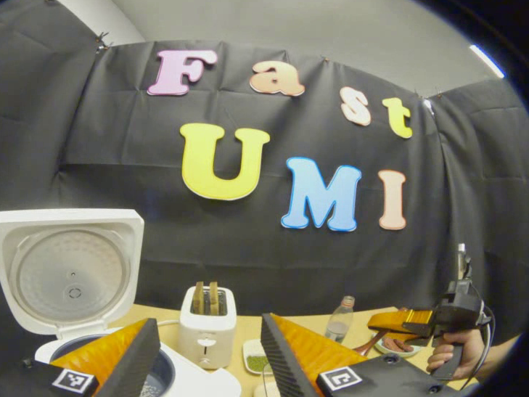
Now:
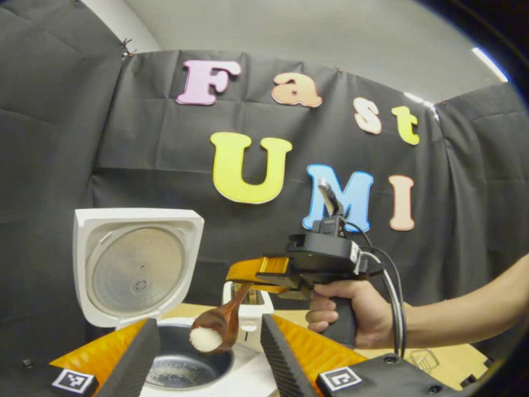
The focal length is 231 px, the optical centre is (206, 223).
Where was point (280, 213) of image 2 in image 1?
[256, 210]
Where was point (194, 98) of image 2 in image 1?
[166, 88]
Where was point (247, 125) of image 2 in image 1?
[221, 115]
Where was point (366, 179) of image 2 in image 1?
[353, 174]
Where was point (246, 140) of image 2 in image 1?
[219, 131]
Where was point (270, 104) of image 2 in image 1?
[247, 93]
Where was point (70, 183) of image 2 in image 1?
[34, 181]
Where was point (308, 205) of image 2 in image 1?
[288, 202]
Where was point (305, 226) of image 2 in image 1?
[283, 224]
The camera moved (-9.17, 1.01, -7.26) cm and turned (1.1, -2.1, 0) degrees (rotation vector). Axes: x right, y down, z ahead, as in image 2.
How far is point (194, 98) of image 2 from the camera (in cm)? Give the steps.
Match in image 1: (166, 88)
Lens distortion: too large to triangulate
Depth by eye ≈ 95.2 cm
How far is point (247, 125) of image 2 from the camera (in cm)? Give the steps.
Match in image 1: (221, 115)
Lens distortion: too large to triangulate
Depth by eye ≈ 94.6 cm
